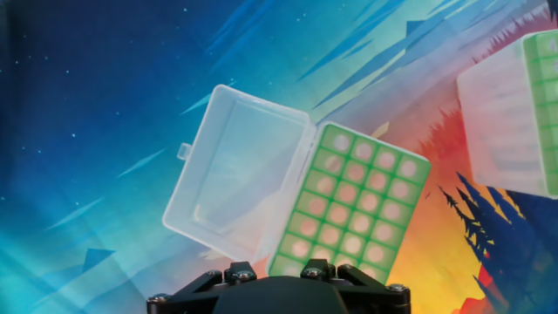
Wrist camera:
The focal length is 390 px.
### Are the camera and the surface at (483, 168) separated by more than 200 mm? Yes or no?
yes

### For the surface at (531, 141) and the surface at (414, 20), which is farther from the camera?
the surface at (414, 20)

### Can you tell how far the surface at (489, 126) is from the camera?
373 mm

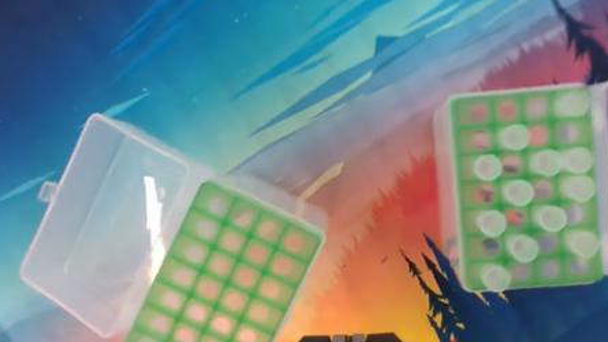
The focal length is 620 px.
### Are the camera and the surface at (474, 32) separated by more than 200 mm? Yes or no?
yes

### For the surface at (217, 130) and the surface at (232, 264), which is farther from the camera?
the surface at (217, 130)

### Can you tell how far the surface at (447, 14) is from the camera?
508 mm

